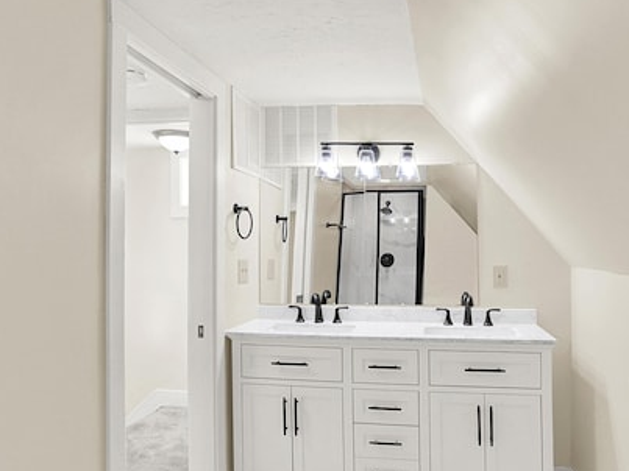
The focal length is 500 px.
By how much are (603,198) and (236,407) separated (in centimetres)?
195

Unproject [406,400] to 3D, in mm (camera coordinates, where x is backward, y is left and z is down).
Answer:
(-2328, -443, 784)

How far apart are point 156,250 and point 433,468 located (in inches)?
111

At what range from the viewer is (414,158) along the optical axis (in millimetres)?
2964

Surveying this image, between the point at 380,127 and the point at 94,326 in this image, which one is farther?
the point at 380,127

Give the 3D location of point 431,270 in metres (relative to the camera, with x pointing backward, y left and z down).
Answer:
(-2.85, -0.69, 0.21)

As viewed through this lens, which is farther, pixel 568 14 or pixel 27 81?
pixel 27 81

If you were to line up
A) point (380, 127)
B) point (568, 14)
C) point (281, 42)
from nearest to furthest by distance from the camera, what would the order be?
point (568, 14)
point (281, 42)
point (380, 127)

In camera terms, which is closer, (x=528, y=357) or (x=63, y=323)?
(x=63, y=323)

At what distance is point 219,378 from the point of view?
2490 mm

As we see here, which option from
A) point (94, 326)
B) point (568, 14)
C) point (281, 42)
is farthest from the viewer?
point (281, 42)

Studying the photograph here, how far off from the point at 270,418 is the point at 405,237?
1.25 metres

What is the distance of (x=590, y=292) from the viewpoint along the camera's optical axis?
2.27m

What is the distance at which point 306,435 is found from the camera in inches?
95.7

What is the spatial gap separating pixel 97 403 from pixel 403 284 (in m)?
1.76

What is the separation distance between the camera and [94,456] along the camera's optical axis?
163cm

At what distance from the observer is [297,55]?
7.46 feet

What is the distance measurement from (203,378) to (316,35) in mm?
1671

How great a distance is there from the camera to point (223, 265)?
2569 mm

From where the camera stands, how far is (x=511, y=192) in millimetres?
2534

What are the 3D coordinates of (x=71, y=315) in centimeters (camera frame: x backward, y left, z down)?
(-155, 72, 24)

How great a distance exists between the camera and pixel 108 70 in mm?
1705

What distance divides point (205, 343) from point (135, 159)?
2.27 m
